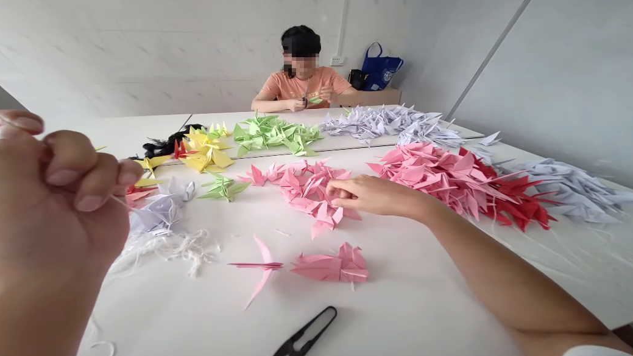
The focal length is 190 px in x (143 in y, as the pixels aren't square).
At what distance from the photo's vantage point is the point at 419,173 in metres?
0.406

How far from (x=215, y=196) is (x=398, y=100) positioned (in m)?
2.392

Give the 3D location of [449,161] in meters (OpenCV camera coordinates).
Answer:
(0.290, -0.050, 0.443)

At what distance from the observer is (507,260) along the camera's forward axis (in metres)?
0.236

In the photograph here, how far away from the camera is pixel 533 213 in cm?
40.9

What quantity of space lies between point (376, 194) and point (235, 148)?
547mm

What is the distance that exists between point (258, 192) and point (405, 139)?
586 millimetres

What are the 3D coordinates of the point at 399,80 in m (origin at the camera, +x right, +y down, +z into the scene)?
(0.889, -1.384, 2.065)

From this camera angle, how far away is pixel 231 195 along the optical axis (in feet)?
1.408

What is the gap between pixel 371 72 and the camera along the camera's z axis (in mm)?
1821

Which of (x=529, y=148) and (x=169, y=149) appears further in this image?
(x=529, y=148)

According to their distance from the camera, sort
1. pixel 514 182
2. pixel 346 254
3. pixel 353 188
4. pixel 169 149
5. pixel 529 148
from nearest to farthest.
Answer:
pixel 353 188
pixel 346 254
pixel 514 182
pixel 169 149
pixel 529 148

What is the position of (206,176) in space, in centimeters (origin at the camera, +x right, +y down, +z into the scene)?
(-30.1, -0.4, 50.7)

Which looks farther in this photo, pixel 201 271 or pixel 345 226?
pixel 345 226

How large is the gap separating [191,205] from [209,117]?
729 millimetres

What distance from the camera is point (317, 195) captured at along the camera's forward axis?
1.462 feet

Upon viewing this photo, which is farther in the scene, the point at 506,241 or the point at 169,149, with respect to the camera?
the point at 169,149

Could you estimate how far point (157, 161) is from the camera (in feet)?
1.699

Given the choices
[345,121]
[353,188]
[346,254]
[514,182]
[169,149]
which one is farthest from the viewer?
[345,121]

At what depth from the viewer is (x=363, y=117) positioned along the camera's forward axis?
0.838 metres

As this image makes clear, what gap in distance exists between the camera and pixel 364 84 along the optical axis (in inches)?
73.32

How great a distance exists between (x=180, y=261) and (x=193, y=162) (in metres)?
0.355

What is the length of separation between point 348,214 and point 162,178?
1.632 feet
